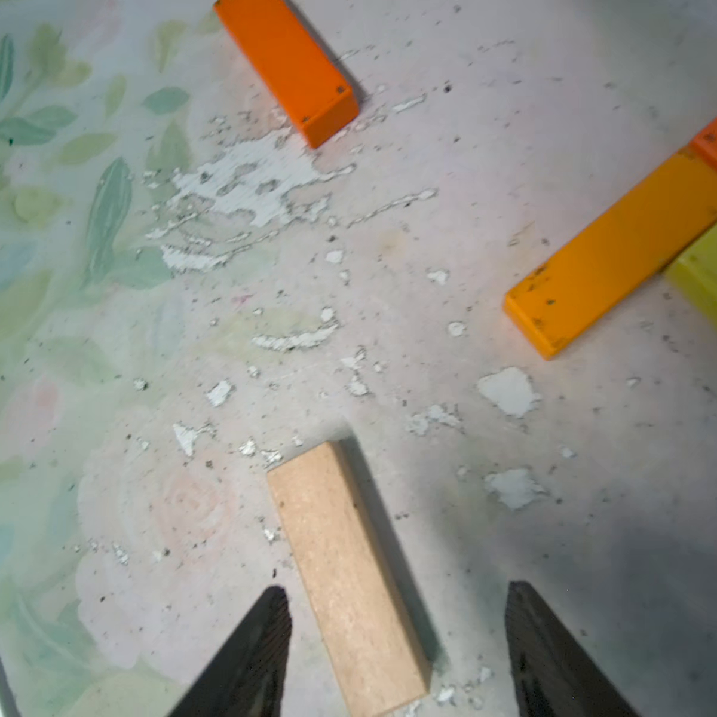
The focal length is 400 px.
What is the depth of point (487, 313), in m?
0.171
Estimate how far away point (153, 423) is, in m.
0.188
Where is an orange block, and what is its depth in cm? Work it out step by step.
Pixel: (312, 91)
Edges: (261, 77), (313, 38)
Span in pixels = √((313 − 261)² + (77 − 38)²) = 65 px
Actual span ≈ 3.0 cm
Distance = focal length × actual span ÷ span in pixels = 400 × 3.0 ÷ 65 = 18.5 cm
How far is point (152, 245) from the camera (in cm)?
20.6
